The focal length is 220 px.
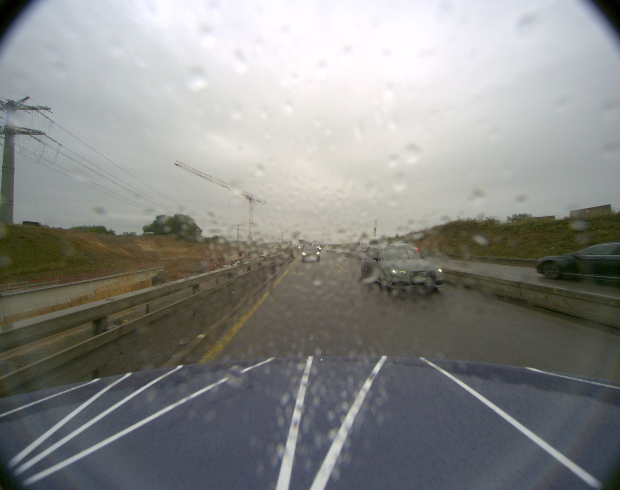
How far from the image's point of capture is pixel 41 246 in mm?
38701

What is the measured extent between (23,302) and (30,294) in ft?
3.79

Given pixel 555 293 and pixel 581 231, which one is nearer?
pixel 555 293

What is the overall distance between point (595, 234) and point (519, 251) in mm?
4024

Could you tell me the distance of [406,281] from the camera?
699 cm

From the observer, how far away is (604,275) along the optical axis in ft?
22.6

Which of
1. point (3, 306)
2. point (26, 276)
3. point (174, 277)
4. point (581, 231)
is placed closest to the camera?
point (581, 231)

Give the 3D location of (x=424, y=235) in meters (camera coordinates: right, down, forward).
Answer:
(20.60, -2.19, 39.57)

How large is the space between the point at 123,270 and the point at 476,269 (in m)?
56.7

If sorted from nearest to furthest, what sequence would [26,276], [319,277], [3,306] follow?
[319,277] → [3,306] → [26,276]

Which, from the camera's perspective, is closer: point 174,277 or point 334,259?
point 334,259

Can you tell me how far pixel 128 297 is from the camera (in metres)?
44.3

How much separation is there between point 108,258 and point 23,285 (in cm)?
1722

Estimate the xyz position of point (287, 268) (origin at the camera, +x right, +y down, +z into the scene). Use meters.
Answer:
(-1.74, 1.54, 15.74)

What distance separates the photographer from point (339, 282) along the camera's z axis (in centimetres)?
947

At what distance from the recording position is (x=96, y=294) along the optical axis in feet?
125

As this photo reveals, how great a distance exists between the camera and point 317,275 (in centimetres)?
1195

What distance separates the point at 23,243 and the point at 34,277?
10114 millimetres

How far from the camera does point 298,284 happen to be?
30.3 ft

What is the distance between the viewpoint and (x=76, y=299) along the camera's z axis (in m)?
34.9

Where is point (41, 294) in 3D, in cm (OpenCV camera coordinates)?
(-3790, 662, 3057)

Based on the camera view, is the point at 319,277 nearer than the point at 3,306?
Yes

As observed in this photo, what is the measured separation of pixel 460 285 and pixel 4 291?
50.3m
